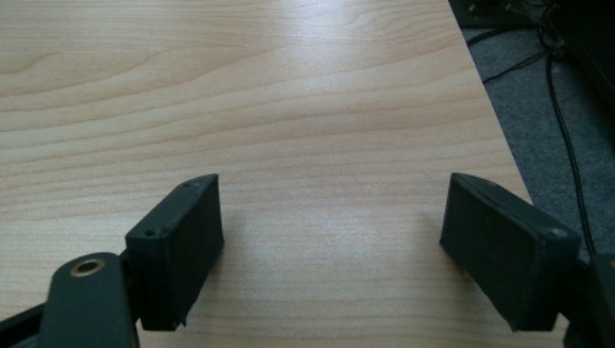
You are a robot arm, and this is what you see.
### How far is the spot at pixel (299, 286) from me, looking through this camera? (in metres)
I'd estimate 0.098 m.

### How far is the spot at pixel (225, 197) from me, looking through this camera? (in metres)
I'd estimate 0.113 m.

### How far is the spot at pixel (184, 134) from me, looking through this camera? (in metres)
I'd estimate 0.127 m.

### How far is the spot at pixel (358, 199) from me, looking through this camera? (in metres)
I'd estimate 0.112 m.

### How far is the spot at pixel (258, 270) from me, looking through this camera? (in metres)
I'd estimate 0.100 m.

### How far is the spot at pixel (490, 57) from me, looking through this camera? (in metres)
I'd estimate 1.057 m.

